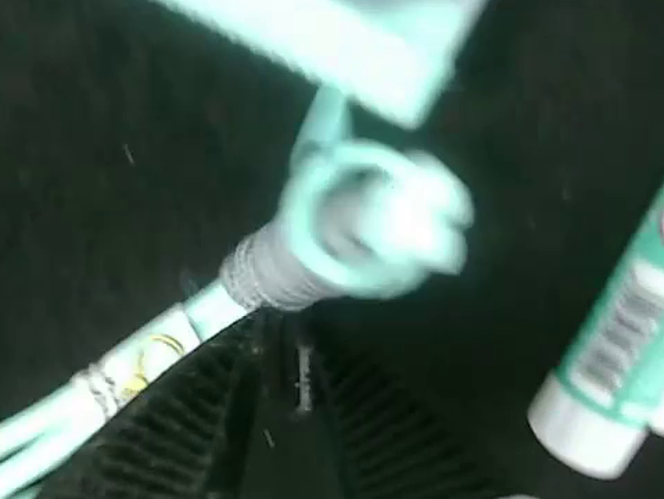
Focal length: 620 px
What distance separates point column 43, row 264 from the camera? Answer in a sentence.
The range from the camera to point column 43, row 264 is 14.1 centimeters.
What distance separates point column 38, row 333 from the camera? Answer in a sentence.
The range from the camera to point column 38, row 333 is 14.7 centimeters.
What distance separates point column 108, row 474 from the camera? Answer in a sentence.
The range from the camera to point column 108, row 474 is 8.9 centimeters.
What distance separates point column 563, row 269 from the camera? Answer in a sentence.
The range from the camera to point column 563, row 269 is 13.4 centimeters.
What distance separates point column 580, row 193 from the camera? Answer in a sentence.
The range from the camera to point column 580, row 193 is 12.8 centimeters.
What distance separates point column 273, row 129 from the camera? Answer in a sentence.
The range from the camera to point column 273, row 129 is 12.9 centimeters.
